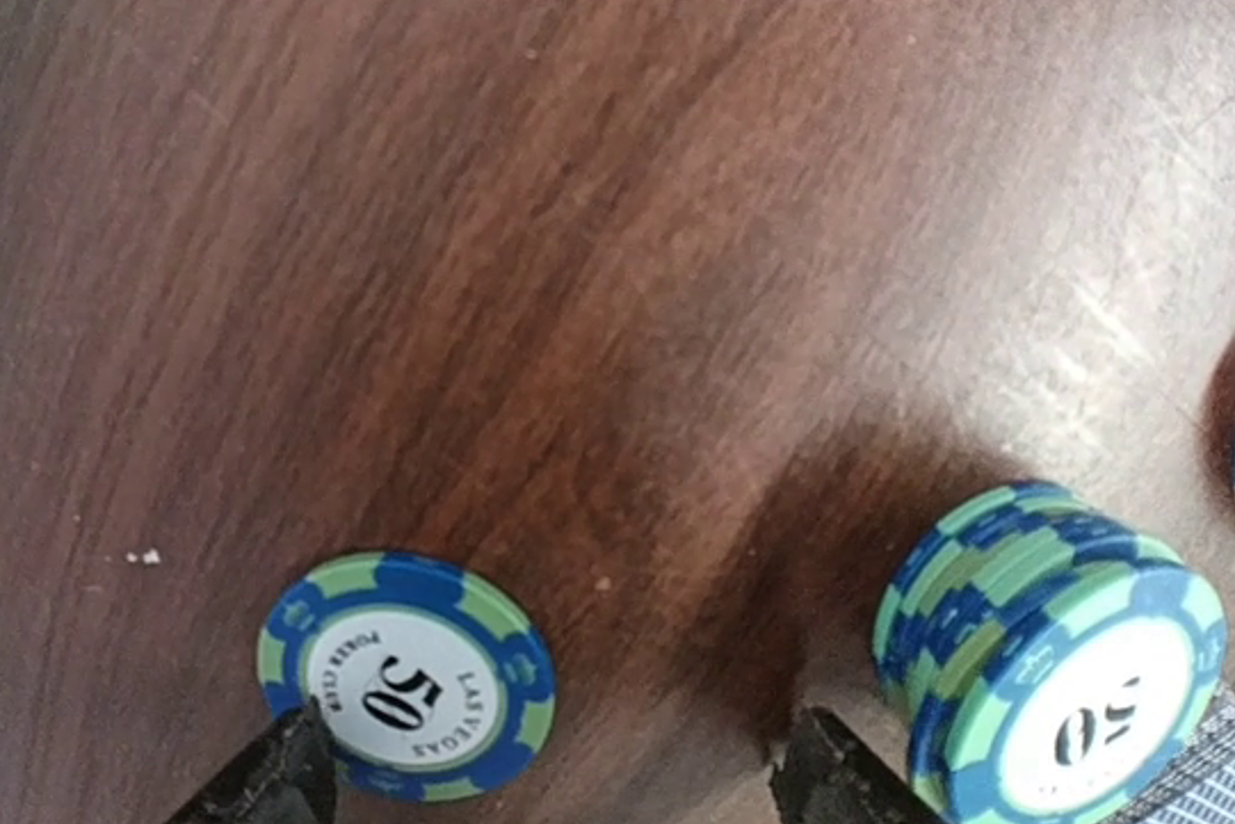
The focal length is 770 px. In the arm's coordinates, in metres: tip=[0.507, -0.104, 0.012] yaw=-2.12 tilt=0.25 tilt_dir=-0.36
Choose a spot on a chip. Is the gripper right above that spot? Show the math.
Chip: at (428, 669)
Spot straight below the gripper: (557, 736)
Offset right in the image: about -0.016 m
Offset up in the image: about 0.013 m
Image right, in the arm's axes = (cos(yaw), sin(yaw)) = (cos(-2.12), sin(-2.12)) = (-0.522, -0.853)
Image up, in the arm's axes = (-sin(yaw), cos(yaw)) = (0.853, -0.522)
Move = offset right * image right + offset up * image up = -0.016 * (-0.522, -0.853) + 0.013 * (0.853, -0.522) = (0.019, 0.007) m
Target = tip + move = (0.507, -0.104) + (0.019, 0.007) = (0.526, -0.097) m
Distance to move = sqrt(0.019^2 + 0.007^2) = 0.02025 m
Lined up (within 0.02 m)? 0.02025 >= 0.02, so no
